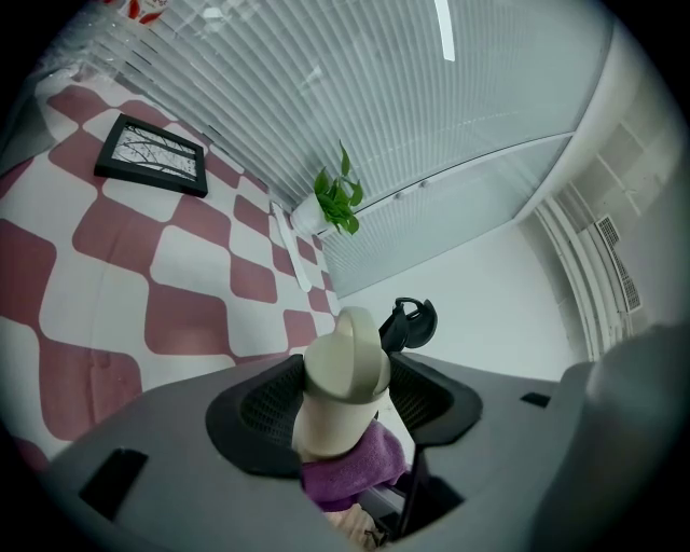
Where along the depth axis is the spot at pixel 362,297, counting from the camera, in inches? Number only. 64.4
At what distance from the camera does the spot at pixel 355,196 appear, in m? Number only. 0.460
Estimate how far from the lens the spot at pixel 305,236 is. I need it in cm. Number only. 45.1
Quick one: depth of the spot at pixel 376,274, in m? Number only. 1.370
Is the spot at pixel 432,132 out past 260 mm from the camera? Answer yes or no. yes
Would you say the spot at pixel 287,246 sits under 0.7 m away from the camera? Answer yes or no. yes
